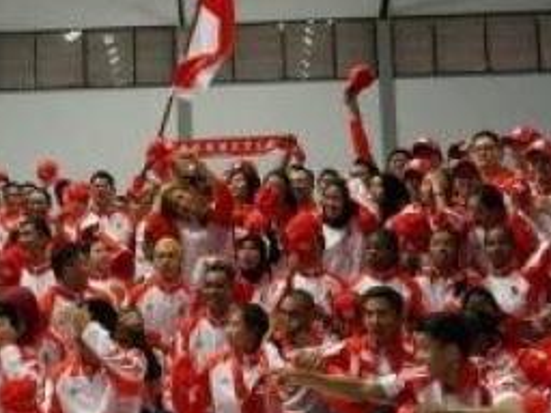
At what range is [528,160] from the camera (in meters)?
8.24

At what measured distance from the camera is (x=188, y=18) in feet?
61.2

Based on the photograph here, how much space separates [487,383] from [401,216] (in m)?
1.94

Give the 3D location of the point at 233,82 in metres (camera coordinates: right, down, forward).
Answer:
(-0.74, -2.15, 18.70)

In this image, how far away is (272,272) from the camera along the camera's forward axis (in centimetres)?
748

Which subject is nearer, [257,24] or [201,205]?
[201,205]

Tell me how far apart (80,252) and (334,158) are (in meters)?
12.1

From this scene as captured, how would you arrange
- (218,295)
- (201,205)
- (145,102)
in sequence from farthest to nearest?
(145,102) > (201,205) > (218,295)

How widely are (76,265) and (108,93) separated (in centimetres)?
1225

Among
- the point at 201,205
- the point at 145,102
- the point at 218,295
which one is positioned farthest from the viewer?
the point at 145,102

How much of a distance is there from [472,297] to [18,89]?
545 inches

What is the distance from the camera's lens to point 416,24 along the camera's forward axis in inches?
749

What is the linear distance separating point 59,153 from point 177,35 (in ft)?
9.67

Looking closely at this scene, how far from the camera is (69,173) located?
18.5 metres

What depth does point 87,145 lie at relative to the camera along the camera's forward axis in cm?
1857

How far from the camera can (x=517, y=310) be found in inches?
268

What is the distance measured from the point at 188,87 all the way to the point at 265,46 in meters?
10.4

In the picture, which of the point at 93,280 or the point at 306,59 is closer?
the point at 93,280

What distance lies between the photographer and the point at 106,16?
1873cm

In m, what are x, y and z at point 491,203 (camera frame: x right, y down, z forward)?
(1.36, -0.03, 7.07)

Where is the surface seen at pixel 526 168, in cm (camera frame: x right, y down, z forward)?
(183, -29, 823)

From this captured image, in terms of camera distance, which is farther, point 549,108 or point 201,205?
point 549,108

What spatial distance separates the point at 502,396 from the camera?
17.5 ft
